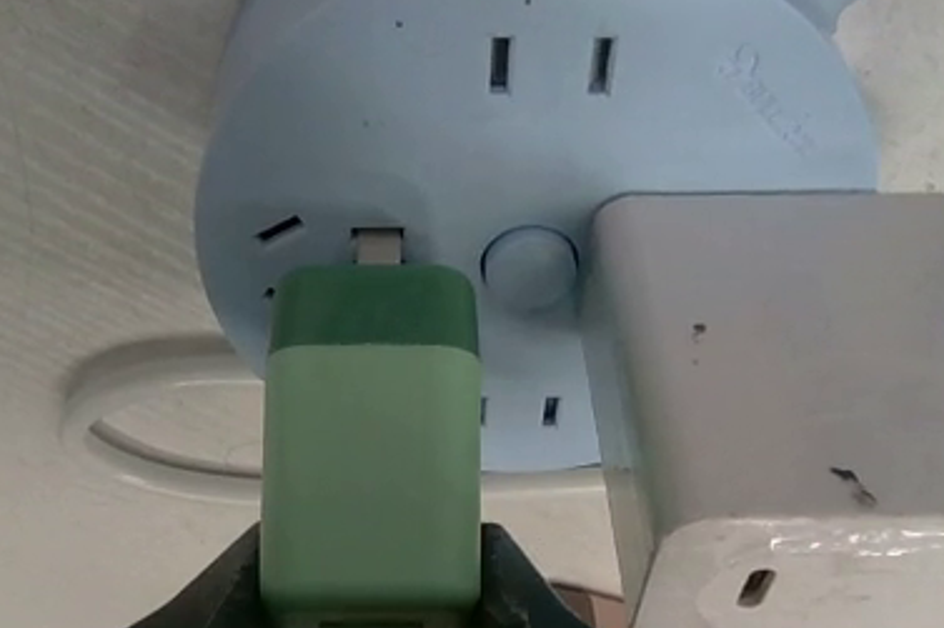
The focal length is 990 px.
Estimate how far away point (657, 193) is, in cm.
13.7
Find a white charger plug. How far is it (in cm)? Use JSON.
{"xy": [857, 451], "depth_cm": 10.8}
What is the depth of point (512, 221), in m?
0.14
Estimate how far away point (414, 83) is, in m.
0.12
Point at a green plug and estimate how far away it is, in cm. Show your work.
Location: (374, 376)
Edge pixels: (266, 446), (479, 446)
Size in pixels = 479 - 266 = 213 px
Physical size: about 2.6 cm
Distance from the camera = focal length * physical size / size in pixels = 990 * 2.6 / 213 = 12.1 cm
